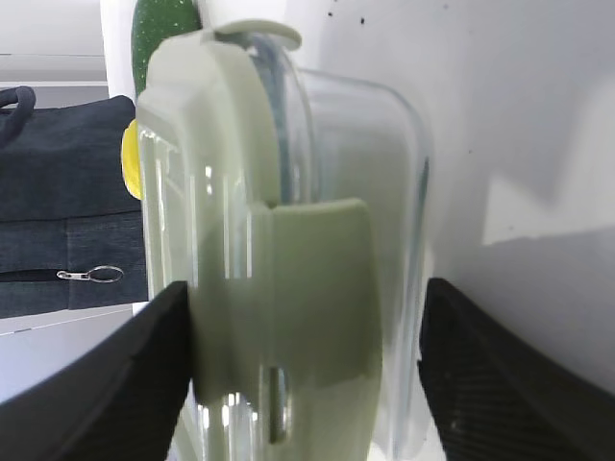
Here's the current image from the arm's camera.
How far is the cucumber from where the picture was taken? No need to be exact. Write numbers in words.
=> eleven inches
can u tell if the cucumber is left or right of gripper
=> left
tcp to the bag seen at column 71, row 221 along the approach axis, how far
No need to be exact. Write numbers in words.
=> ten inches
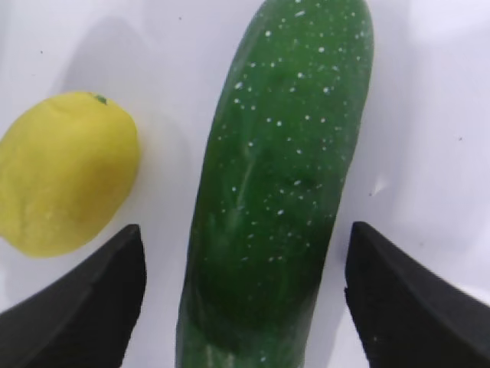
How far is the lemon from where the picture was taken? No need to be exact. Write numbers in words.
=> five inches
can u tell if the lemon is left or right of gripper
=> left
